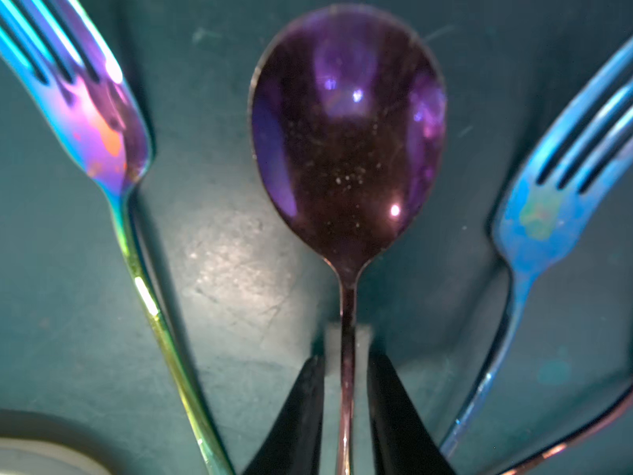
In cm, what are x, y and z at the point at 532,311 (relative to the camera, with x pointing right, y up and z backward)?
(6.8, -2.2, -7.8)

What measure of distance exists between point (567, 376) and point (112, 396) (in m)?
0.171

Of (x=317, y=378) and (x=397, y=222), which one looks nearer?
(x=397, y=222)

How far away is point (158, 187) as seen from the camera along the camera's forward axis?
0.245 feet

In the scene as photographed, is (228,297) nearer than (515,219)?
No

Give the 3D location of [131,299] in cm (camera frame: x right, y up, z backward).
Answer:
(-5.9, -1.9, -9.2)

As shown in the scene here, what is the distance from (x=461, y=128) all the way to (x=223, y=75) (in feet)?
0.185

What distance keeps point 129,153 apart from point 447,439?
0.467ft

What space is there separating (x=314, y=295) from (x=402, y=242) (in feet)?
0.101

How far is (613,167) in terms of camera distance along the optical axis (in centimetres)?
5.9

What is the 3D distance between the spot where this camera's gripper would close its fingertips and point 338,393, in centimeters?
1.0

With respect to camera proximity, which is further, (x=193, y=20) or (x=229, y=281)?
(x=229, y=281)

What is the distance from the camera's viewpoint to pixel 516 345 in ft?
0.277

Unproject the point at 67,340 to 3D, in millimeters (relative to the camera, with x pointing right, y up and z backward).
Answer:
(-86, -33, -102)

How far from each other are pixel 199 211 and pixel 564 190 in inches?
3.76

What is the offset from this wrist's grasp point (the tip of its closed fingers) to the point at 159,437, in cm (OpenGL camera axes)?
(-8.0, -3.1, -2.7)

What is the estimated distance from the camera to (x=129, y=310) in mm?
94

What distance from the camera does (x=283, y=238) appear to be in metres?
0.077

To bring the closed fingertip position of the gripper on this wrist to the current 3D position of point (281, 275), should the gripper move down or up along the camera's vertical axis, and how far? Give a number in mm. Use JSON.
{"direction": "up", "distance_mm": 39}

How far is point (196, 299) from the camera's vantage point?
8.9cm

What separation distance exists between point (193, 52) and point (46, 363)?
0.118 m

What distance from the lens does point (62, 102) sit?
0.066 m

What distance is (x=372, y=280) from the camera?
0.261 ft

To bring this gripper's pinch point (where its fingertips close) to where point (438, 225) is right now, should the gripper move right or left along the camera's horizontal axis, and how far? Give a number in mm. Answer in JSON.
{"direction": "right", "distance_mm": 20}

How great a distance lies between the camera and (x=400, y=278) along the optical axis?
78 millimetres
